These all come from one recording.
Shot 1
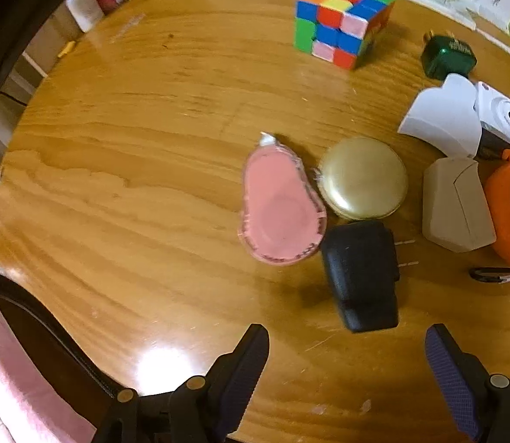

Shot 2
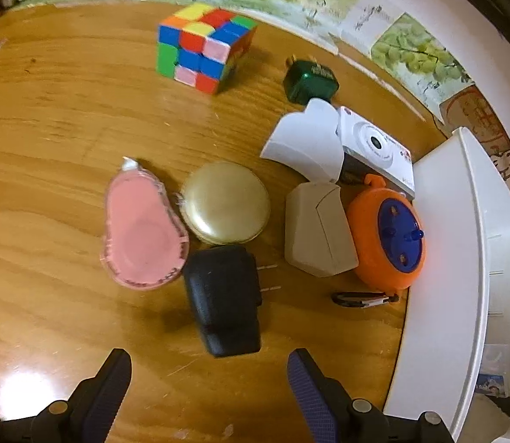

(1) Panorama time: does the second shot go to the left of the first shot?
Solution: no
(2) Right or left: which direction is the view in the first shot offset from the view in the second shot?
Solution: left
